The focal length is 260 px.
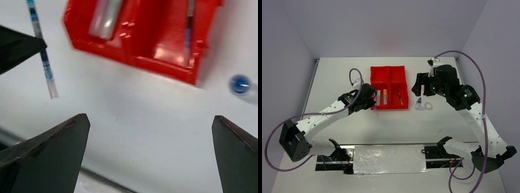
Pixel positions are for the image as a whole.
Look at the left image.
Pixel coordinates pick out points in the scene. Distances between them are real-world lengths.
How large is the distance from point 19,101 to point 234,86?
0.453 m

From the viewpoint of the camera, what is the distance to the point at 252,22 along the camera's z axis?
40.1cm

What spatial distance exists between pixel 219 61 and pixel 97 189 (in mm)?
321

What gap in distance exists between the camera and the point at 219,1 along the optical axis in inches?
14.29

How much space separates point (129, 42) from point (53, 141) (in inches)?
12.41

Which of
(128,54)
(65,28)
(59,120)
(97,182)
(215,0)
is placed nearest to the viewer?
(215,0)

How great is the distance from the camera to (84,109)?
1.704 ft

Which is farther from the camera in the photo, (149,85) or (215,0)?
(149,85)

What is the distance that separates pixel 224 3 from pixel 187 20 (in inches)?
2.70

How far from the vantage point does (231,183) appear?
0.355ft

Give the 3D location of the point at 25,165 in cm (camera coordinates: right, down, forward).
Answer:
(-3.3, 2.2, 8.8)

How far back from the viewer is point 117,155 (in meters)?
0.491

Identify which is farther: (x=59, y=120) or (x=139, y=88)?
(x=59, y=120)

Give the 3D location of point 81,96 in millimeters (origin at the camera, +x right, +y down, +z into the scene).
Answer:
(-91, -1, 523)

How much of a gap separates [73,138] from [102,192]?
1.306 feet

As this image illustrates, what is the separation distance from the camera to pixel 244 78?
29.1 centimetres

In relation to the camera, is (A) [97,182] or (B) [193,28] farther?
(A) [97,182]

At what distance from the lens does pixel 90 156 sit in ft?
1.684

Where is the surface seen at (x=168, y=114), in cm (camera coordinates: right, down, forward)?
(6.9, 3.1, 45.4)

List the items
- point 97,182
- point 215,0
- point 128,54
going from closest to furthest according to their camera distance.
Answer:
point 215,0 → point 128,54 → point 97,182

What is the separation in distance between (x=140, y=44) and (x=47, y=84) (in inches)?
9.04

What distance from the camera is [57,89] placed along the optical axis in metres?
0.545

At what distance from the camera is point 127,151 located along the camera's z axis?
1.586 ft
